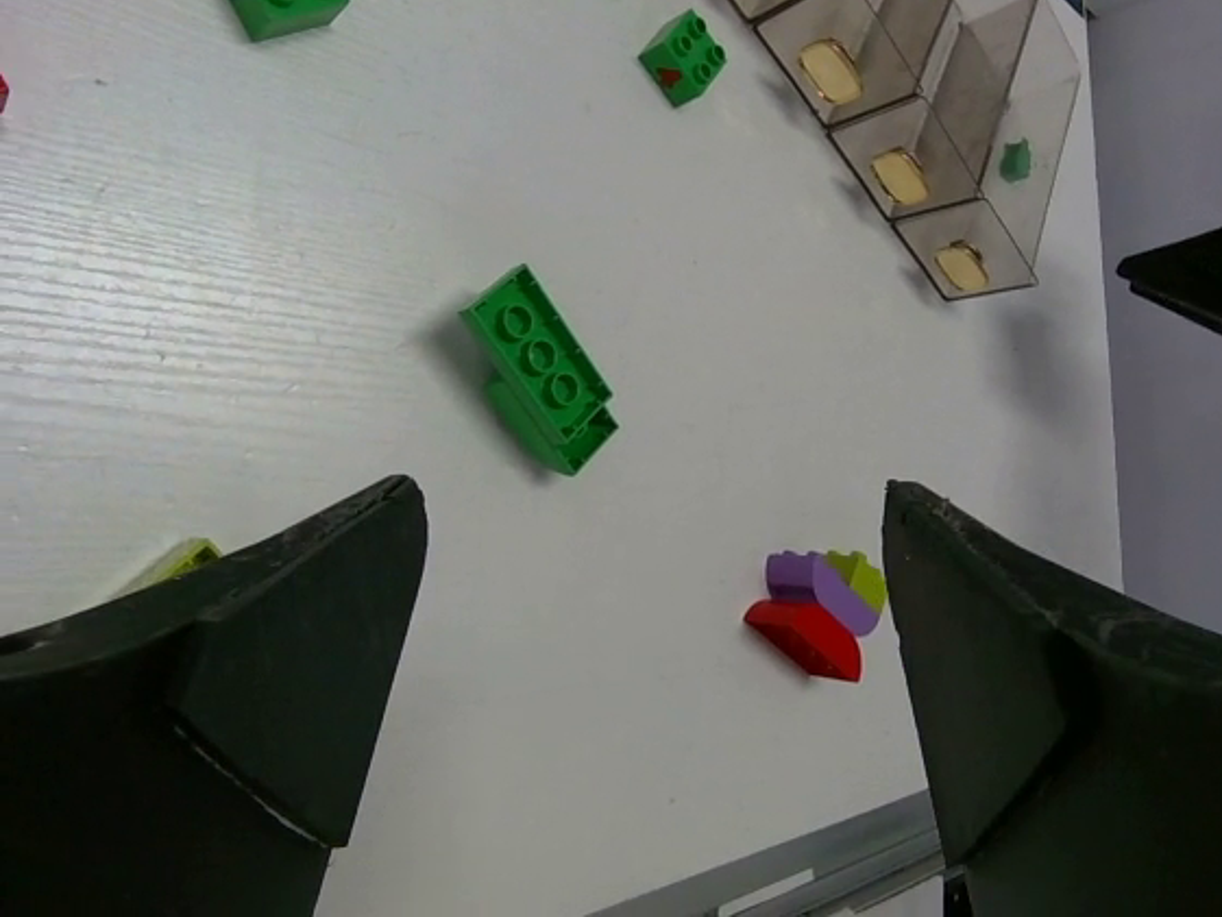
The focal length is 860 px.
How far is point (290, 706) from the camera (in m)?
0.100
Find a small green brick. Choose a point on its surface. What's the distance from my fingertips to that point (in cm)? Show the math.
Where the fingertips would meet: pixel (650, 499), depth ≈ 14.9 cm
Small green brick: pixel (685, 57), depth ≈ 41.1 cm
Ahead = object depth − fingertip depth = 41.1 − 14.9 = 26.2 cm
Right of the fingertips ≈ 0.7 cm
Down from the fingertips ≈ -18.3 cm
Distance = √(ahead² + right² + down²) = √(26.2² + 0.7² + (-18.3)²) = 32.0 cm
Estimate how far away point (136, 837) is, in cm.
7.2
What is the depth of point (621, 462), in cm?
38.7
